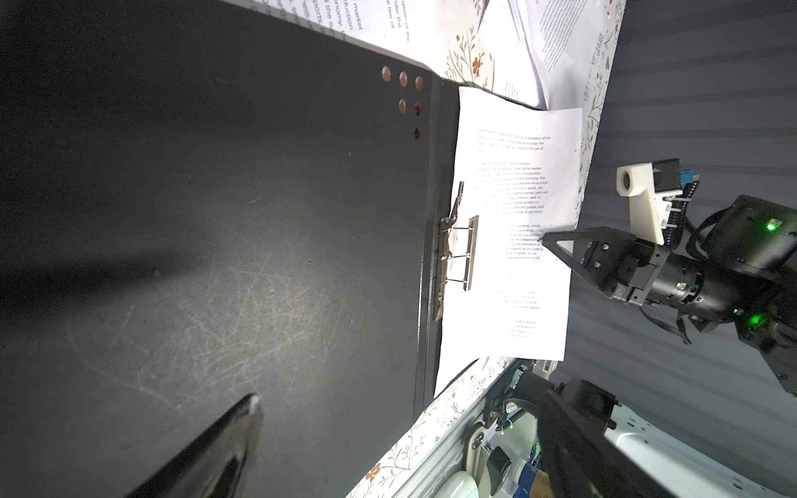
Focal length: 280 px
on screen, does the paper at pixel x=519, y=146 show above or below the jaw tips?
Above.
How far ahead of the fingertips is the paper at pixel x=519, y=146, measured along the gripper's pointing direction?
Approx. 27.3 centimetres.
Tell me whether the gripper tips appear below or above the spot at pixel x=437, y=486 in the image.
Above.
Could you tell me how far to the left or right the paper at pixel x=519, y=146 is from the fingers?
Right: 14.1 centimetres.
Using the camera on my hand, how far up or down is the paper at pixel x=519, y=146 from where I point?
Up: 4.3 centimetres.
